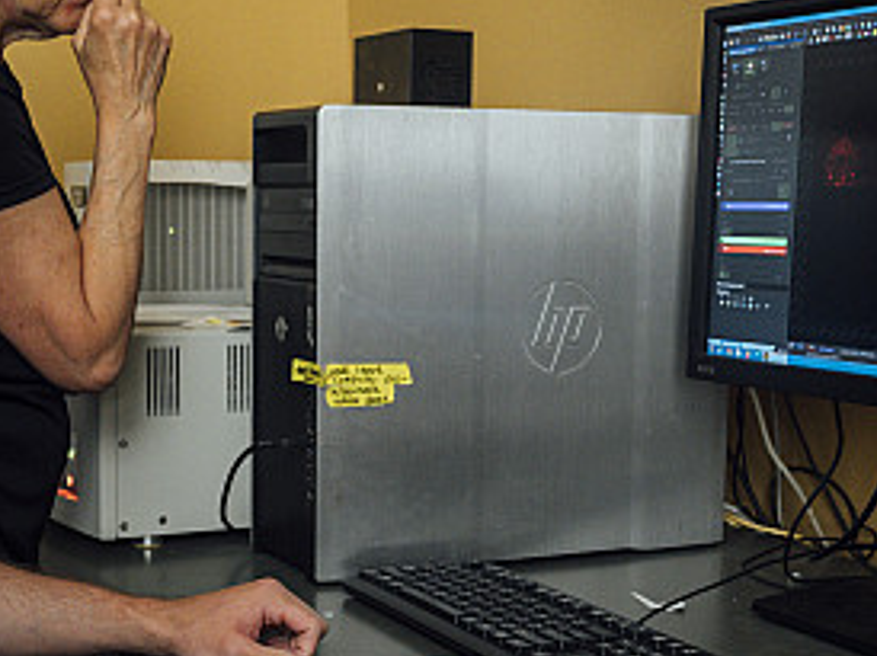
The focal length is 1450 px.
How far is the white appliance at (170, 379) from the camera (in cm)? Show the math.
Edges: (161, 159), (152, 544)
True size: about 39.9 cm
Size in the image = sqrt((161 - 152)^2 + (544 - 159)^2) = 385 px
Distance = focal length * true size / size in the image = 1450 * 39.9 / 385 = 150.3 cm
